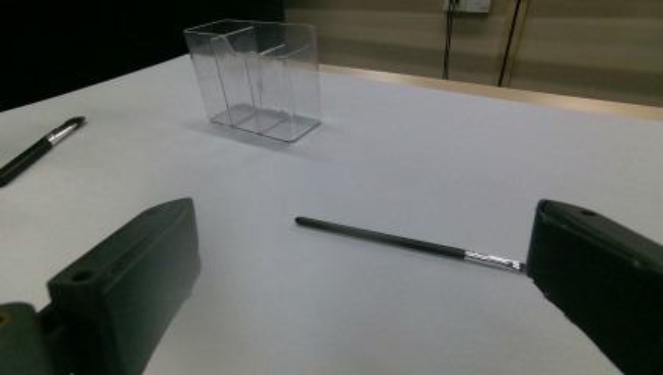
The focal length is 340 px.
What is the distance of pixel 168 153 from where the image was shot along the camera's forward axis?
1.114 ft

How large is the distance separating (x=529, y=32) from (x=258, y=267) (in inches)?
56.74

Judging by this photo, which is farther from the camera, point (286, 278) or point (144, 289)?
point (286, 278)

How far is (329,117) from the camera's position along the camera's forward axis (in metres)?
0.385

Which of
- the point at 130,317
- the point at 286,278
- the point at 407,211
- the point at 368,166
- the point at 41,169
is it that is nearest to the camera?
the point at 130,317

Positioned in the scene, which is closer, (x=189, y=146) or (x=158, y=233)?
(x=158, y=233)

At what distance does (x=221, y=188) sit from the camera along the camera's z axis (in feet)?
0.938

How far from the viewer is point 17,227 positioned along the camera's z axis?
0.849 feet

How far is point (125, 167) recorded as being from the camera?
32.2cm

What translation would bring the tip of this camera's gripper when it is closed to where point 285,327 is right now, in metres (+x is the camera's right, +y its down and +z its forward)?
(-0.033, 0.068, 0.066)

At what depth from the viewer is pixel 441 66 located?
1453mm

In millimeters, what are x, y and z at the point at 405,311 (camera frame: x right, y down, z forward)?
(40, 67, 182)

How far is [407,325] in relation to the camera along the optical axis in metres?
0.175

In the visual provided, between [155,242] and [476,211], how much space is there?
223mm

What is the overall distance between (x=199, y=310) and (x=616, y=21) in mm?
1511

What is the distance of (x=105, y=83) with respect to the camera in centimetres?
55.0

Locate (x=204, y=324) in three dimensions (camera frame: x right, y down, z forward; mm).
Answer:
(-69, 75, 183)

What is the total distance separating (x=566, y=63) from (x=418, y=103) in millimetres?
1198

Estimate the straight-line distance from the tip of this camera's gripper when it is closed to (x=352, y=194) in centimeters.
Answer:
15.6

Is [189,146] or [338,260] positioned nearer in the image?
[338,260]

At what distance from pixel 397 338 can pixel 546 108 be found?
1.093 ft

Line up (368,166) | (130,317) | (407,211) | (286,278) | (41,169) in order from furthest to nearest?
(41,169) > (368,166) > (407,211) > (286,278) > (130,317)

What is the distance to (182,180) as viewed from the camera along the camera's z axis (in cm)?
30.0

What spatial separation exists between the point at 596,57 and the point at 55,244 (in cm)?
156.4

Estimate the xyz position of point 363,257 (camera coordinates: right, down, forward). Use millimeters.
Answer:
(20, 45, 215)

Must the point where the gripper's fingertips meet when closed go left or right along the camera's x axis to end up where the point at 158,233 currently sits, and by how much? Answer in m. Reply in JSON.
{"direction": "left", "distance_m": 0.045}

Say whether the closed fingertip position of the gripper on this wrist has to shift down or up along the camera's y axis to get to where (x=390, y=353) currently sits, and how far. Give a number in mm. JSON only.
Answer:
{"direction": "down", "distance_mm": 74}
